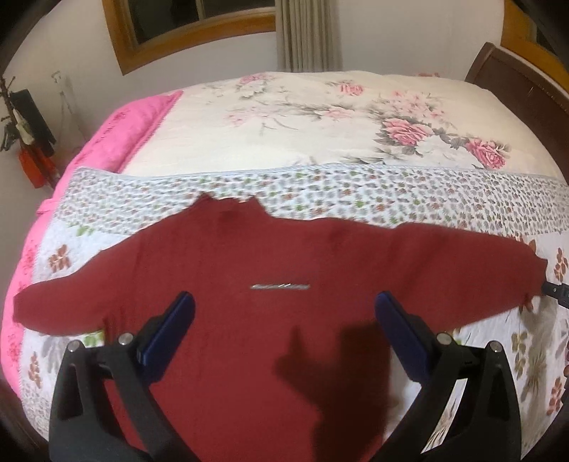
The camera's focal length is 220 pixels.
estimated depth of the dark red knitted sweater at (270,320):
27.1 cm.
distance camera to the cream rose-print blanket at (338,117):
51.8 cm.
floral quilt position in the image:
(355,192)
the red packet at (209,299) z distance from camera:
Not in this picture.
